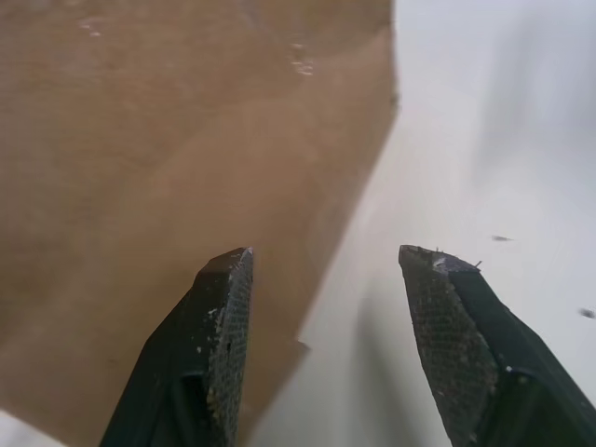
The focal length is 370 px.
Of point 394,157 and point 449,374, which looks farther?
point 394,157

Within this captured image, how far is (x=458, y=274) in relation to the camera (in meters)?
0.077

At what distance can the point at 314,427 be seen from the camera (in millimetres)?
113

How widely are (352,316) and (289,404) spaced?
39 millimetres

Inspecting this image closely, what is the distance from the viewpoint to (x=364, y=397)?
0.391 feet

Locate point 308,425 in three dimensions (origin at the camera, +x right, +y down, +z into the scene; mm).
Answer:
(3, 62, 114)

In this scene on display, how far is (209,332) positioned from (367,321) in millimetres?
84

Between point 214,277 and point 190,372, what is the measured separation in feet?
0.075

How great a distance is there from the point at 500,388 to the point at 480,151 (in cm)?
16.8

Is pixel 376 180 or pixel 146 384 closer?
pixel 146 384

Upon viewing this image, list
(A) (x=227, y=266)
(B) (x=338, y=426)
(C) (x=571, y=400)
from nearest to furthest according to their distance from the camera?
(C) (x=571, y=400) < (A) (x=227, y=266) < (B) (x=338, y=426)

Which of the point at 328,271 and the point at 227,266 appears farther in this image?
the point at 328,271

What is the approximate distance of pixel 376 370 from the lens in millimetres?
125

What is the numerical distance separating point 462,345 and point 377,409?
6.0 centimetres

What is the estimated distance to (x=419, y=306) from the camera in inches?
3.71

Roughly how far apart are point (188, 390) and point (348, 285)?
0.093 metres

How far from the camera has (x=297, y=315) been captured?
138mm

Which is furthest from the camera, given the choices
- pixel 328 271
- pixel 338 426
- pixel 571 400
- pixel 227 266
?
pixel 328 271

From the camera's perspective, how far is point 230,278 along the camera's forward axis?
0.079 metres

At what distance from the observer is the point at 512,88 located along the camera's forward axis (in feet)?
0.791

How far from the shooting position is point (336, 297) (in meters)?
0.143

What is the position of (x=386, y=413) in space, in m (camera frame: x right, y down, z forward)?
(0.027, 0.060, 0.115)

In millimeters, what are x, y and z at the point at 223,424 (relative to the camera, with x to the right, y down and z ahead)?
(-14, 36, 66)
